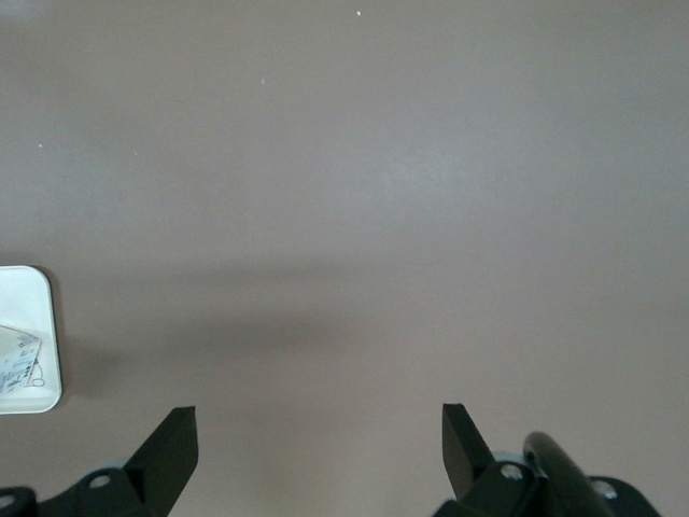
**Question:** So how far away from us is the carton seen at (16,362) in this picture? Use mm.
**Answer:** 609

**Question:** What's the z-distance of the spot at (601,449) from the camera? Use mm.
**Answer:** 619

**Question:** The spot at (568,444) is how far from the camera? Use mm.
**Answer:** 619

